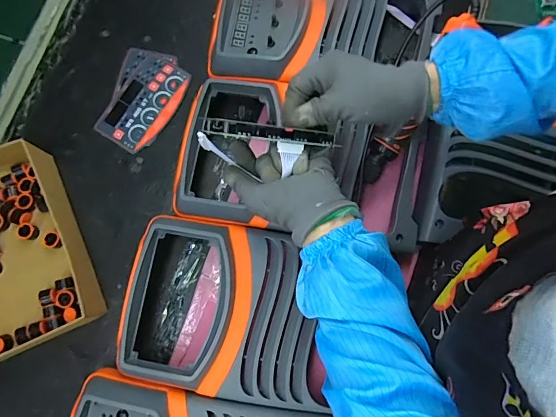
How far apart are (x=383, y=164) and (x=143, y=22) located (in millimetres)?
438

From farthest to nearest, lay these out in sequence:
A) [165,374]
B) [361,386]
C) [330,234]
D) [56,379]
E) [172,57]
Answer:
[172,57] > [56,379] > [165,374] > [330,234] > [361,386]

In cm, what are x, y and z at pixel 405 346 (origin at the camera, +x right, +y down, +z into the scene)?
(9.8, 10.6, 29.8)

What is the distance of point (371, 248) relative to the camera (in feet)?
1.115

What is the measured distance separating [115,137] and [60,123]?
0.281ft

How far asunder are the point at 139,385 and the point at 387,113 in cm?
40.7

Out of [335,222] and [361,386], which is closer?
[361,386]

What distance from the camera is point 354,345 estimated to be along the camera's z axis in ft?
0.999

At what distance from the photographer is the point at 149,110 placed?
582mm

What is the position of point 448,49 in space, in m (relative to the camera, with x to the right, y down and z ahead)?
(0.158, -0.147, 0.358)

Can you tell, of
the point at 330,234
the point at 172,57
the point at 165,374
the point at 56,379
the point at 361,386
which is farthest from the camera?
the point at 172,57

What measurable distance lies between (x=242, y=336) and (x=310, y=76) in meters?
0.302

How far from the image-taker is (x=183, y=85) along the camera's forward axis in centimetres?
59.2

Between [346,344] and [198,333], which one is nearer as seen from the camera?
[346,344]

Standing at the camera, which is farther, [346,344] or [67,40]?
[67,40]

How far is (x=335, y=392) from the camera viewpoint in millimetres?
298

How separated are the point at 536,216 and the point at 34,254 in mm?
573

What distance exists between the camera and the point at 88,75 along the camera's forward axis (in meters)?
0.594

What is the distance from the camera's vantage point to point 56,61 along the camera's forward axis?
59.8 cm

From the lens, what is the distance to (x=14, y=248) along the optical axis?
530mm

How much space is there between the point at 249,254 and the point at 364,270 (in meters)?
0.184

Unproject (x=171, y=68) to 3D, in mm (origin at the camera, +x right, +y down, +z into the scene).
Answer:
(-163, -215, 595)

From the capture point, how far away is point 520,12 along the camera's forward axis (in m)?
0.666
